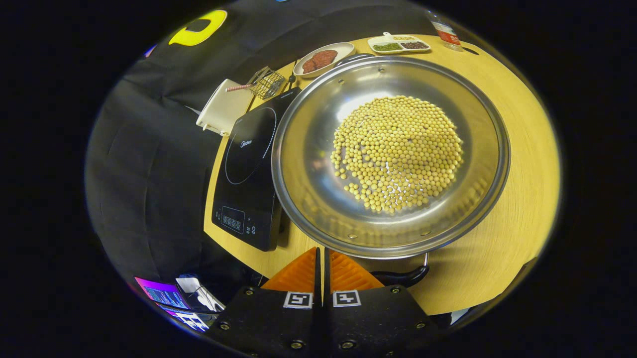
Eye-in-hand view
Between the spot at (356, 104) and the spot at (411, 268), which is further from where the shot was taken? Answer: the spot at (356, 104)
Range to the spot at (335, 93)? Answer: 20.3 centimetres
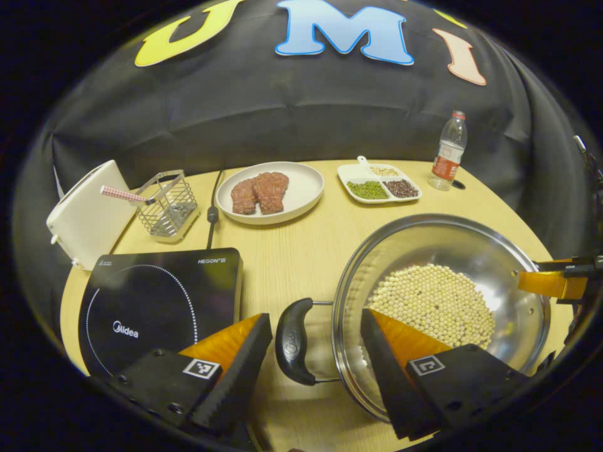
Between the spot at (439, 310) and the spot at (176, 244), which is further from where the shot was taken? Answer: the spot at (176, 244)
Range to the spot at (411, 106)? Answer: 41.2 centimetres
